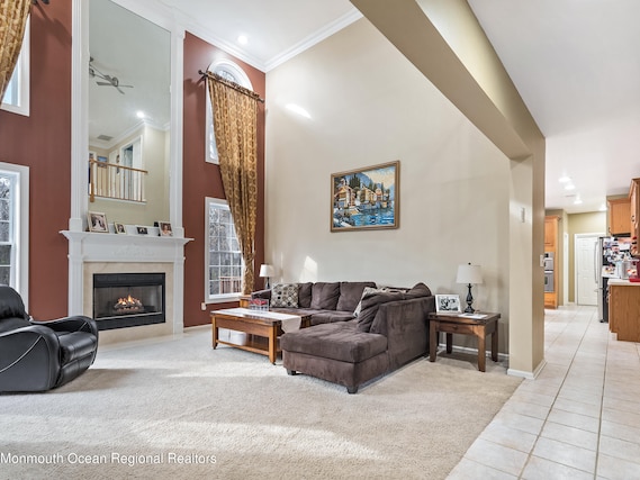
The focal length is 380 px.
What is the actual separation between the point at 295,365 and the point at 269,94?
558 cm

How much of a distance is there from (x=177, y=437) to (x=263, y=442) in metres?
0.56

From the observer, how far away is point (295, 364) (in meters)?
3.66

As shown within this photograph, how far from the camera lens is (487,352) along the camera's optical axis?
4.57 meters

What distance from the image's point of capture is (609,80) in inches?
119

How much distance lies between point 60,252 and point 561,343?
6.83 metres

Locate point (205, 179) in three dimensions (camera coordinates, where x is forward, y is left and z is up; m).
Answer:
(6.35, 1.93, 1.02)

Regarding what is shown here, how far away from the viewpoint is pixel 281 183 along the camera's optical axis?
23.1 feet

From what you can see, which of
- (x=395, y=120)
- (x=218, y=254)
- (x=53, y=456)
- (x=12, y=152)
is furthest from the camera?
(x=218, y=254)

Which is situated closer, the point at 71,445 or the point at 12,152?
the point at 71,445

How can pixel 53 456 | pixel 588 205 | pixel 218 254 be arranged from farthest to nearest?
pixel 588 205 > pixel 218 254 > pixel 53 456

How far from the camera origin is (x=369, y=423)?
265 centimetres

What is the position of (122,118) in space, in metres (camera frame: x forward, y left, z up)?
(5.39, 2.83, 1.74)

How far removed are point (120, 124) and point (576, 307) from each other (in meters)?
10.9

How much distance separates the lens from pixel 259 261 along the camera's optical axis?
23.7ft

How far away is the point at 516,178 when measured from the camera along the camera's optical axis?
12.8 ft

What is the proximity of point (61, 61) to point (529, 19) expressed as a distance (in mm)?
5244

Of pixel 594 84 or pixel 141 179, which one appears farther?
pixel 141 179

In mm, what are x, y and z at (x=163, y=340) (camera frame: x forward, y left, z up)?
(5430, 2251, -1439)

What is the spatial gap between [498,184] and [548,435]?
2.87 meters

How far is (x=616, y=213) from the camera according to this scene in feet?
25.3

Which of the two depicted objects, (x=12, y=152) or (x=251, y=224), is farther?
(x=251, y=224)

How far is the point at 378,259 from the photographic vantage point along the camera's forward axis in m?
5.61
